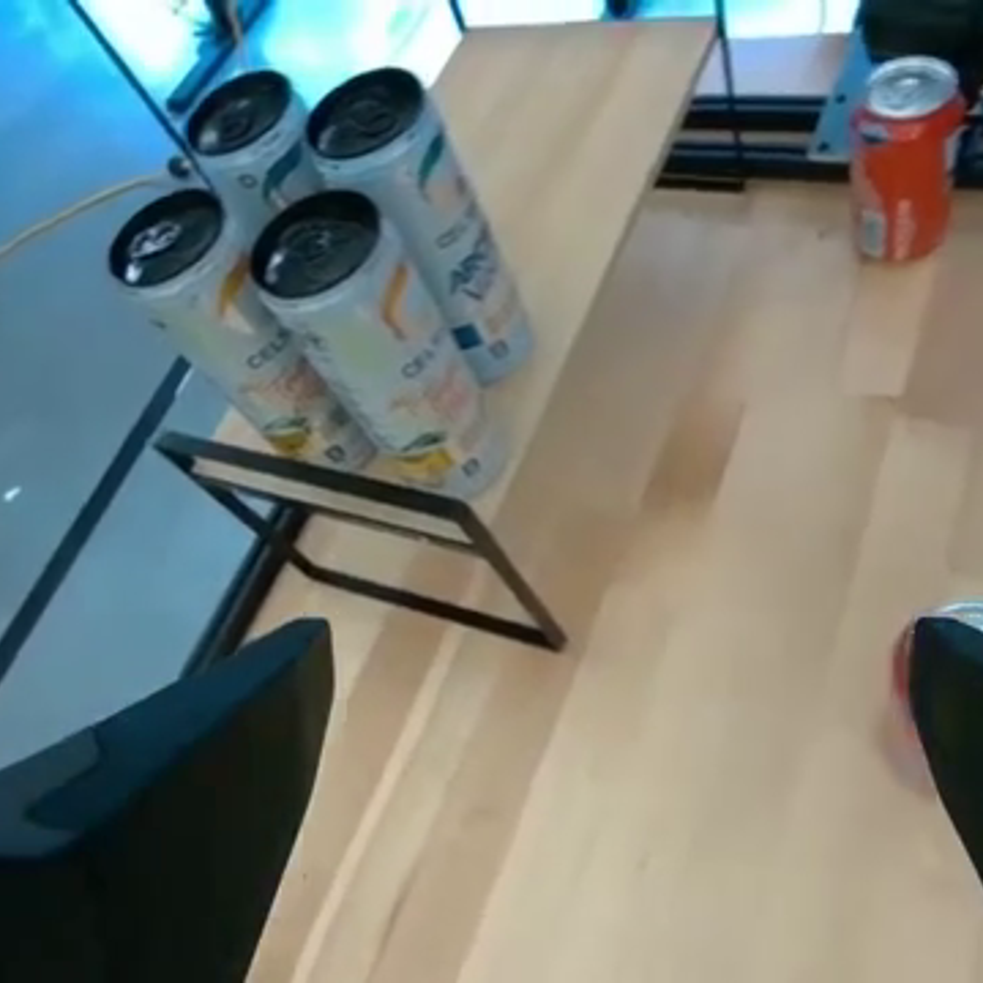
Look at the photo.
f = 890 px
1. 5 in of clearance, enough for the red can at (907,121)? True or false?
True.
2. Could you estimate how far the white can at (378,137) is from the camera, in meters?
About 0.356 m.
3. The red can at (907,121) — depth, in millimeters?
About 522 mm.
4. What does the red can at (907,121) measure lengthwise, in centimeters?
About 12.5 cm.
